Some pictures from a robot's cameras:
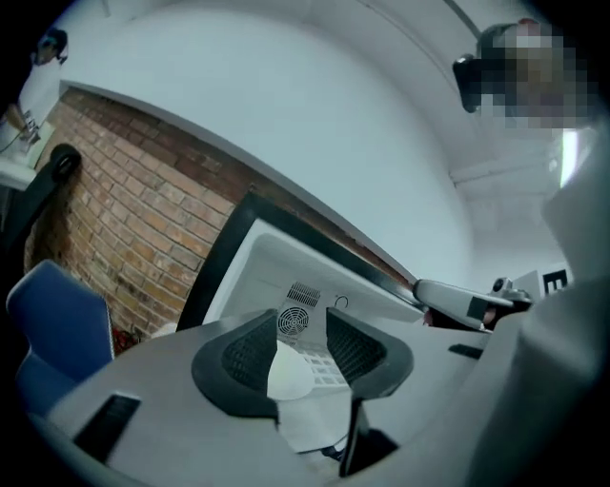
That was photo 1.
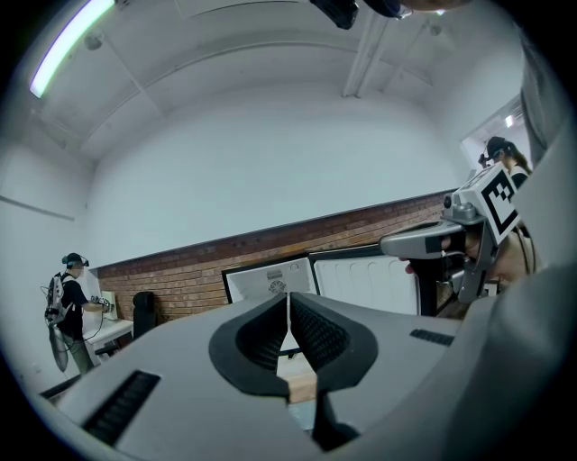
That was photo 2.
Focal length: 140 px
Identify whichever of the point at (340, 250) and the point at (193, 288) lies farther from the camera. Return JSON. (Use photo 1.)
{"estimate": "point at (340, 250)"}

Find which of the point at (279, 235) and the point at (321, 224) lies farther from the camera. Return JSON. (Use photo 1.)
{"estimate": "point at (321, 224)"}

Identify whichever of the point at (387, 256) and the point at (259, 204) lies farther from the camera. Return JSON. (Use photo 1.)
{"estimate": "point at (387, 256)"}

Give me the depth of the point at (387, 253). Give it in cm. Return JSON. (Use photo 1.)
{"estimate_cm": 60.3}

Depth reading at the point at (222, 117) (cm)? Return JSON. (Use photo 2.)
{"estimate_cm": 100.3}

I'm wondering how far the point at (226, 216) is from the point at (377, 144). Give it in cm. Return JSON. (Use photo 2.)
{"estimate_cm": 148.1}

